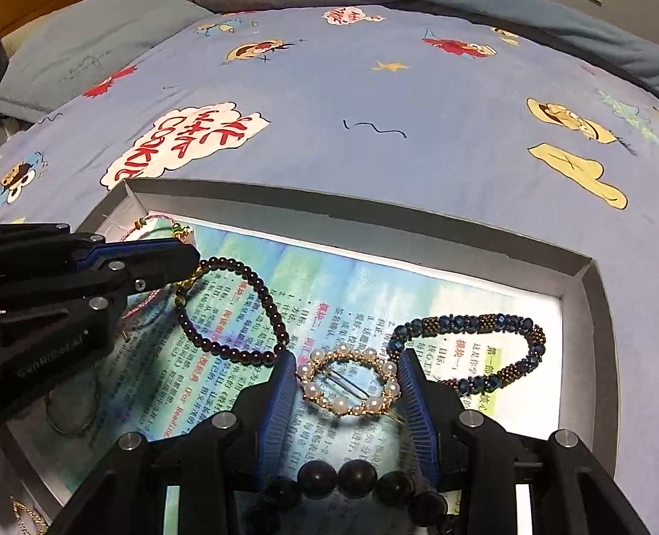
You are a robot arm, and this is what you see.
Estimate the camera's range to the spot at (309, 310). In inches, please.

6.0 inches.

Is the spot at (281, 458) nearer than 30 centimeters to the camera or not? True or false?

True.

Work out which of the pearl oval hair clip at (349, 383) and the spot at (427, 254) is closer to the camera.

The pearl oval hair clip at (349, 383).

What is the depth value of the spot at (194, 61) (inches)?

17.6 inches.

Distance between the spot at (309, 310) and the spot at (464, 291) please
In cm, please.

7.6 centimeters.

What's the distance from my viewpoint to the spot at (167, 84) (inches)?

15.3 inches.

